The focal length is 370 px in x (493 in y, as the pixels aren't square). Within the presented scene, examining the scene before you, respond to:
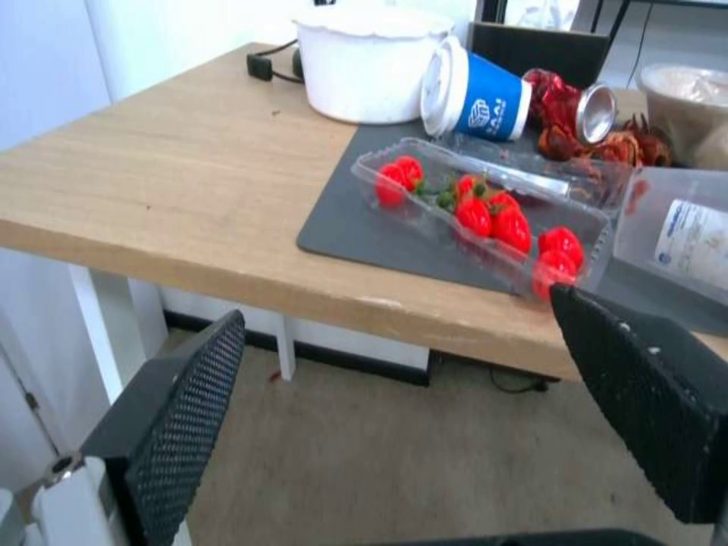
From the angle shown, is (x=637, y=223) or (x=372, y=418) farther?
(x=372, y=418)

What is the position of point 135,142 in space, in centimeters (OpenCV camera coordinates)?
(-25.0, -11.4, 39.6)

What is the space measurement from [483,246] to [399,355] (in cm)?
89.1

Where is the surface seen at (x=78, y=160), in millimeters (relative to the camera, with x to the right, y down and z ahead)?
(-282, -90, 356)

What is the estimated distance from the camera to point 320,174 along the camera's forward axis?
0.369m

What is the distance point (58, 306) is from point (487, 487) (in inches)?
42.02

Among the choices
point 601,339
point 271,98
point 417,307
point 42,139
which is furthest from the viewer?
point 271,98

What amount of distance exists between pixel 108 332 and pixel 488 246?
0.446 meters

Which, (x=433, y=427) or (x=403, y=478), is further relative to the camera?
(x=433, y=427)

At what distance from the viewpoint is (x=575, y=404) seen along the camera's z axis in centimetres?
112.5

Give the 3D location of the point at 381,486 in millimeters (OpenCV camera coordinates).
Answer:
(41, 384, 917)

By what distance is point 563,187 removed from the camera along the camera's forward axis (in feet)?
1.121

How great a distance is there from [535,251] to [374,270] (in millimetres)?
125

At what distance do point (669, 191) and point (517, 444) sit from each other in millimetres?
893

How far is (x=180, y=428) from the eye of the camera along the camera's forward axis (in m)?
0.082

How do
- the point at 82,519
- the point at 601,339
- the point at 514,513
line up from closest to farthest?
the point at 82,519 → the point at 601,339 → the point at 514,513

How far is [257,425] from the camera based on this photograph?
39.78 inches

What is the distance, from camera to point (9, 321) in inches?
28.87

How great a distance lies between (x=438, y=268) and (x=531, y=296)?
62 mm

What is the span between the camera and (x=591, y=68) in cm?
61.8

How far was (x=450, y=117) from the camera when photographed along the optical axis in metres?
0.416

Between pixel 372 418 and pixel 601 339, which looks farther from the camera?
pixel 372 418

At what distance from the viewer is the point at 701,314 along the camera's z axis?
243 mm
